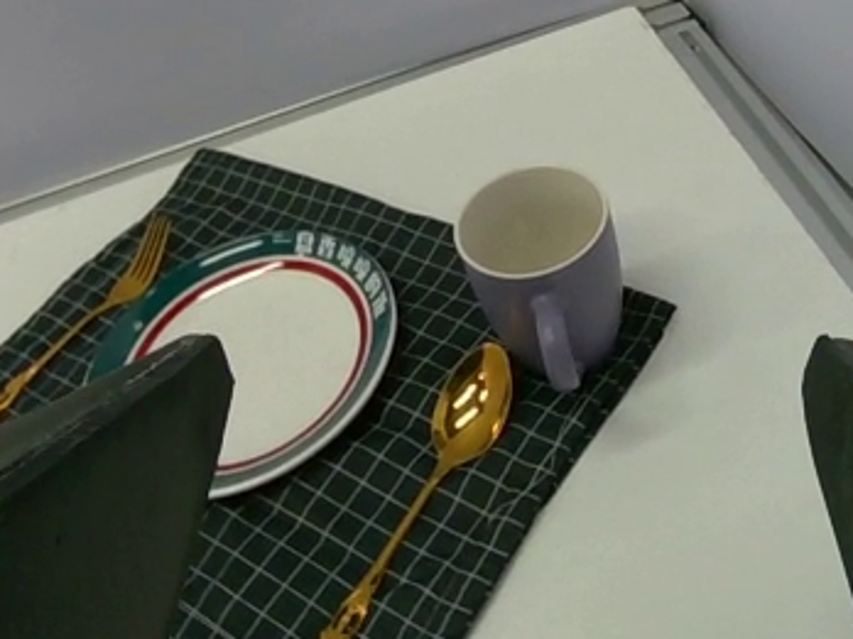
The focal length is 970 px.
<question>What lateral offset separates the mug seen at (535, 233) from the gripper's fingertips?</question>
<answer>right 1.3 cm</answer>
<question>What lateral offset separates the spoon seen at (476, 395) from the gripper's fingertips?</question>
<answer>left 1.9 cm</answer>
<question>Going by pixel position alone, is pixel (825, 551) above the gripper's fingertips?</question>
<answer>no</answer>
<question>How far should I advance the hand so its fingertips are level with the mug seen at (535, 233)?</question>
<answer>26.6 cm</answer>
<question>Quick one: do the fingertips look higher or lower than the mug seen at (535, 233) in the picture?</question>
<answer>lower</answer>
